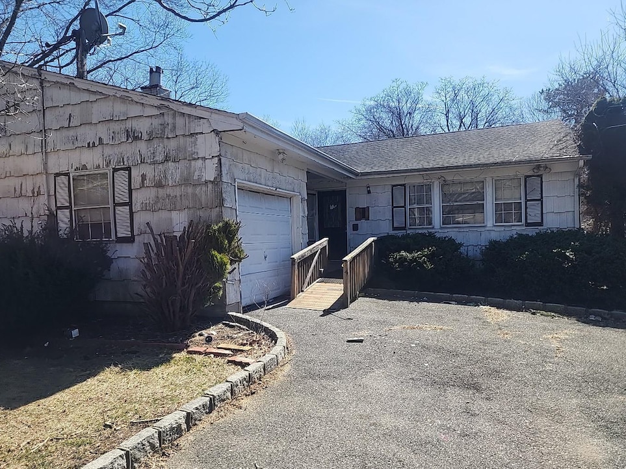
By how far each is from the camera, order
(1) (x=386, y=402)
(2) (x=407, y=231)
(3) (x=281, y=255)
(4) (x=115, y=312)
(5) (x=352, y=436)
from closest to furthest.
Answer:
(5) (x=352, y=436), (1) (x=386, y=402), (4) (x=115, y=312), (3) (x=281, y=255), (2) (x=407, y=231)

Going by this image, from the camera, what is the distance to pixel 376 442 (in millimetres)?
3472

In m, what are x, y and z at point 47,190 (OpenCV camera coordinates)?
(-5.00, -0.84, 8.47)

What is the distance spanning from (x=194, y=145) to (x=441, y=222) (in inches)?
311

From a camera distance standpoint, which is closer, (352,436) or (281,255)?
(352,436)

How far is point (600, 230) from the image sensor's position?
1106cm

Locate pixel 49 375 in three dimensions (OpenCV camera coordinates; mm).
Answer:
(-3039, 1628, 5170)

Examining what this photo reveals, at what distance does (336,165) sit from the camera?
1132 cm

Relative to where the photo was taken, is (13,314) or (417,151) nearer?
(13,314)

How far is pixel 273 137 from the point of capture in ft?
26.1

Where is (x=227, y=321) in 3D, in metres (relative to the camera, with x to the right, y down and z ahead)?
(-1.37, 1.40, 7.16)

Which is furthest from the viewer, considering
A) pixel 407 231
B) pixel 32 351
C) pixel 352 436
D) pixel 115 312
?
pixel 407 231

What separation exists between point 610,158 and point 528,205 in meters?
2.15

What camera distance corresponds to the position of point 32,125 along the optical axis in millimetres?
8654

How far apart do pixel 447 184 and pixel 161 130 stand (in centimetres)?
821

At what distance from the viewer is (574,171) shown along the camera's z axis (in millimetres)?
11366

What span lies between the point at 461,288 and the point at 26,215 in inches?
378

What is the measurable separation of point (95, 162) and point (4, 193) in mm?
2336

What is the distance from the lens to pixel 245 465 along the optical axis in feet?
10.4

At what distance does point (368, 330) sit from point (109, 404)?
3928 millimetres

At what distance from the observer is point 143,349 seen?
6003mm

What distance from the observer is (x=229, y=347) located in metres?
5.90

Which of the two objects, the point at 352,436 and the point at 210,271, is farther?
the point at 210,271
